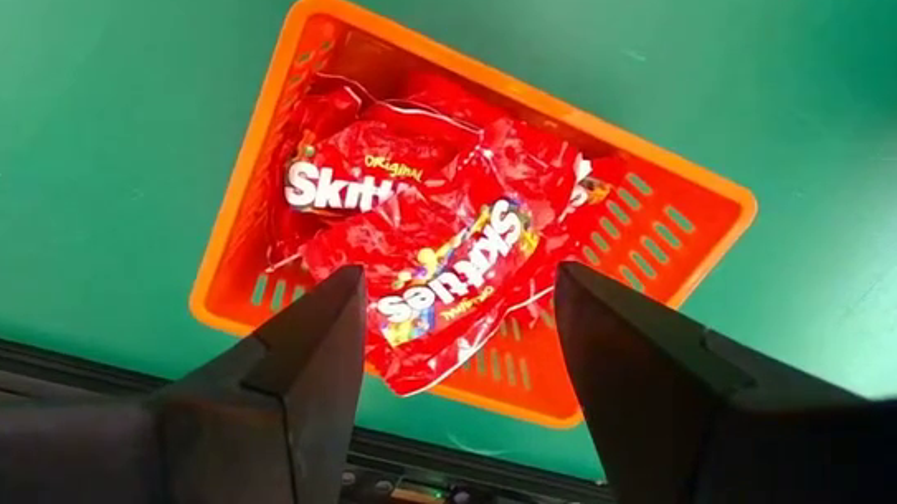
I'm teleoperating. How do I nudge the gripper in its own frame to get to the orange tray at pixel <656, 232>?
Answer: 7.9 cm right, 2.0 cm down, 8.0 cm forward.
